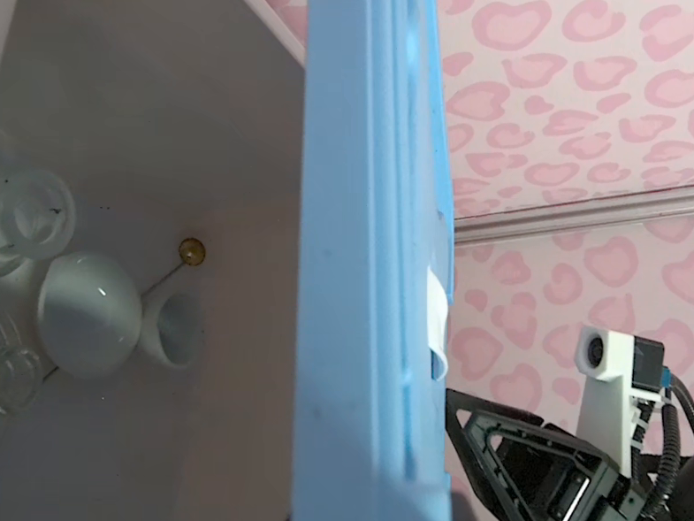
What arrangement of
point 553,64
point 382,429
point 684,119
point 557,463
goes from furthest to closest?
point 684,119
point 553,64
point 557,463
point 382,429

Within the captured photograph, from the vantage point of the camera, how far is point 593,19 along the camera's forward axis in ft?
1.72

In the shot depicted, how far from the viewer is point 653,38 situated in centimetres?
54.6

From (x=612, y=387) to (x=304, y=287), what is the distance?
38.7cm

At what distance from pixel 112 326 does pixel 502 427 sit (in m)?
0.23

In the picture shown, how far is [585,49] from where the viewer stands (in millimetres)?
563

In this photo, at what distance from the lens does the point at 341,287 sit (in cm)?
7.1

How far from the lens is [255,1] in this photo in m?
0.22

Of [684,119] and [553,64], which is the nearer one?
[553,64]

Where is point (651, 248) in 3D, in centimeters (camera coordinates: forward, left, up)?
(83.2, -43.6, 1.9)

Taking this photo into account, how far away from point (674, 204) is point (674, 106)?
21.2 cm

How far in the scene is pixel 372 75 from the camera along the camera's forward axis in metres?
0.07

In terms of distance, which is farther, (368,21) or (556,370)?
(556,370)

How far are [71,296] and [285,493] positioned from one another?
16.5cm

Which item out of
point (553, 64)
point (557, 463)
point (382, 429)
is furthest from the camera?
point (553, 64)

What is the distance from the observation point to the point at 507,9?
20.35 inches

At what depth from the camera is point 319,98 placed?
76 millimetres

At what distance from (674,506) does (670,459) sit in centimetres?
2.6

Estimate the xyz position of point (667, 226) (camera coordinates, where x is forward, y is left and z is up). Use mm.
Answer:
(830, -462, 49)

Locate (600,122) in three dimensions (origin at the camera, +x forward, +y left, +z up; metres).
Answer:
(0.677, -0.302, 0.155)

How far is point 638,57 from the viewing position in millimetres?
572

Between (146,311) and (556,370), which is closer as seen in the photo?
(146,311)

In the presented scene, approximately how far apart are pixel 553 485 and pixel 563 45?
0.39m
